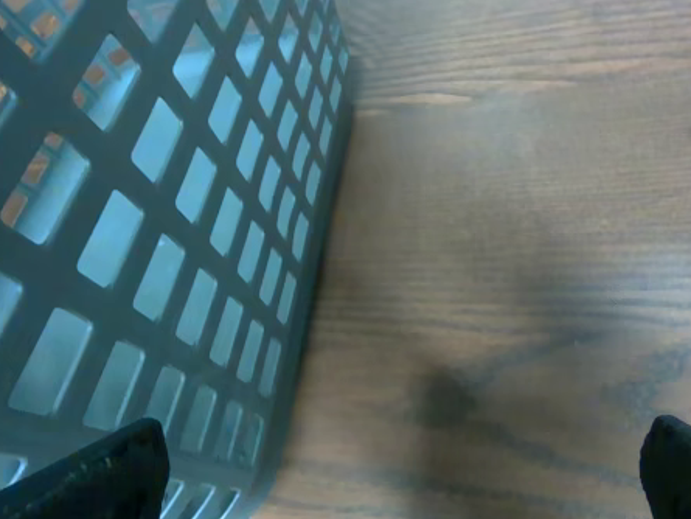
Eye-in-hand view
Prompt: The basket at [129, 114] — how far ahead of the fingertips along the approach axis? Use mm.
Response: 69mm

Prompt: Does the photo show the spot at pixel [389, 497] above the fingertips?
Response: no

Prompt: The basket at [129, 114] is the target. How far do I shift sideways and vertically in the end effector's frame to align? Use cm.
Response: 7.4cm left and 4.9cm up

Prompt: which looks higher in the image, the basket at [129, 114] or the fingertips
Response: the basket at [129, 114]

